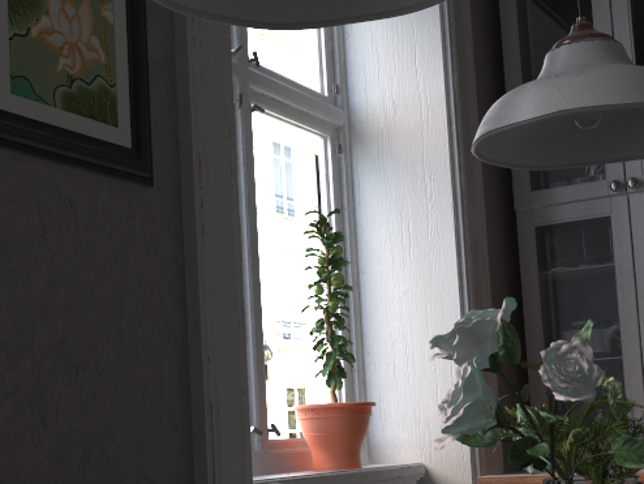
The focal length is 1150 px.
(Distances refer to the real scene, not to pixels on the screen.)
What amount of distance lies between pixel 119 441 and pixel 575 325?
2291 mm

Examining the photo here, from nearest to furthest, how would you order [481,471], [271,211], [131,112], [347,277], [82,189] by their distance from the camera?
[82,189] → [131,112] → [481,471] → [347,277] → [271,211]

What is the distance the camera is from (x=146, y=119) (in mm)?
2390

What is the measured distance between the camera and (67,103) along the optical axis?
2190 mm

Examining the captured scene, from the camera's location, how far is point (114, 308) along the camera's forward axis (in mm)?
2237

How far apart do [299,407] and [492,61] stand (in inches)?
65.2

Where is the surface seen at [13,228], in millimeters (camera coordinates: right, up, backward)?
(-545, 23, -2022)

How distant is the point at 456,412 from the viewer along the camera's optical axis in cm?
118

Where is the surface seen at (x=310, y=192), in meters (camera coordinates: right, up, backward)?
(-0.11, 0.48, -11.46)

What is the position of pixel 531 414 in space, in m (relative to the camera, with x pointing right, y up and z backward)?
(0.23, -0.19, -1.28)

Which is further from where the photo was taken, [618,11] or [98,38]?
[618,11]

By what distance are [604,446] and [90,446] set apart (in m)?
1.18

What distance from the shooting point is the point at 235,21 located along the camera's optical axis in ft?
4.16

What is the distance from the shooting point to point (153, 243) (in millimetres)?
2380

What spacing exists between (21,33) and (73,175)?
28 cm

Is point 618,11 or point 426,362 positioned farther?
point 618,11

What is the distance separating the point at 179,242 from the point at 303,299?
8587 millimetres

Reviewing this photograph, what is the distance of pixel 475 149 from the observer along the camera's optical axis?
6.22 feet

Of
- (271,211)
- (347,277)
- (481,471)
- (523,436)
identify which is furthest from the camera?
(271,211)

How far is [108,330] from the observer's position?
221 centimetres

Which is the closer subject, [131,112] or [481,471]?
[131,112]

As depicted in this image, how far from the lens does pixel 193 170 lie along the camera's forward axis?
2490 millimetres

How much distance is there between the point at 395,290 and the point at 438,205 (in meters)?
0.32
